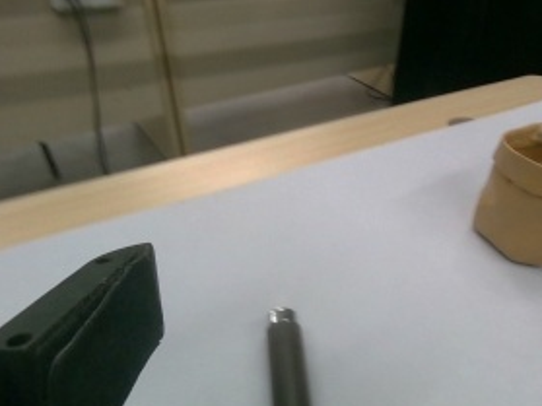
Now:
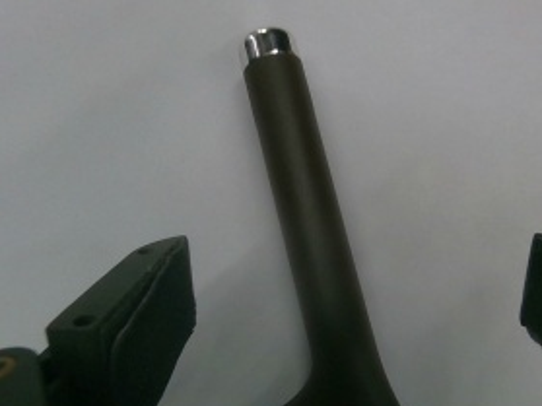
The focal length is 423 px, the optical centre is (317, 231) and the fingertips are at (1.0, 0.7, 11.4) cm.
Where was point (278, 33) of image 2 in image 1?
[289, 311]
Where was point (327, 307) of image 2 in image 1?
out of view
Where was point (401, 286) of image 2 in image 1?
out of view
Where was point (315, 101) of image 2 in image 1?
[308, 352]
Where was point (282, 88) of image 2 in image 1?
[286, 341]
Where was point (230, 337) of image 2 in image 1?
out of view
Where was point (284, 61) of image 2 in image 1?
[289, 325]
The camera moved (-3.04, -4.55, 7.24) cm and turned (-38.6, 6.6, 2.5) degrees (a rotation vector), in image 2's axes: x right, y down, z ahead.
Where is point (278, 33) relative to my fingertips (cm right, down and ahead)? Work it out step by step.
Match in image 1: (289, 311)
Lens distortion: small
Corrected for the turn = (289, 311) rotated by (38.6, -6.6, -2.5) degrees = (228, 8)
Parallax in x = 228 - 278 = -50 px
Pixels from centre = 228 - 317 = -89 px
Depth = (focal length × move right - pixels from centre × move ahead) / parallax = (423 × (-3.04) - (-89) × 7.24) / (-50) = (-1285.92 - (-644.36)) / (-50) = -641.56 / (-50) = 12.8 cm
Right of the camera = (x - centre x) × depth / focal length = (278 - 317) × 12.8 / 423 = -1.2 cm
Down from the camera = (y - centre y) × depth / focal length = (33 - 231) × 12.8 / 423 = -6.0 cm
Offset = (right, down, depth) - fingertips = (-1.2, -6.0, 12.8) - (1.0, 0.7, 11.4) = (-2.2, -6.7, 1.4) cm
Between the fingers? no
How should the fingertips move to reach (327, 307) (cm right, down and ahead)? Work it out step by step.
Match in image 1: out of view, so can't triangulate
Estimated depth ≈ 11.9 cm
Right of the camera = (x - centre x) × depth / focal length = (327 - 317) × 11.9 / 423 = 0.3 cm
Down from the camera = (y - centre y) × depth / focal length = (307 - 231) × 11.9 / 423 = 2.1 cm
Offset = (right, down, depth) - fingertips = (0.3, 2.1, 11.9) - (1.0, 0.7, 11.4) = (-0.7, 1.4, 0.5) cm
Between the fingers? maybe
